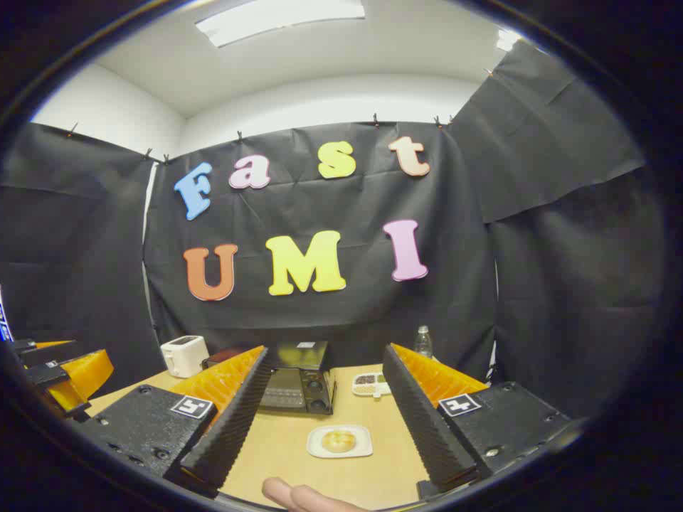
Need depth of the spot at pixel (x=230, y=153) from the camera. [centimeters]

108.1 centimeters

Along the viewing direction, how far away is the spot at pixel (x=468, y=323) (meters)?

0.955 meters

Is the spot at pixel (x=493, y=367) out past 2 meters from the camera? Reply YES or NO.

NO

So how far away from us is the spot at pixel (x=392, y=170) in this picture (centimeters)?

108.2 centimeters

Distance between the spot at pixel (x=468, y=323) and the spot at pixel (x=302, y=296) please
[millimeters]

838 millimeters

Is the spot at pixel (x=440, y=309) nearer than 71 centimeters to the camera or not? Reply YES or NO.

NO

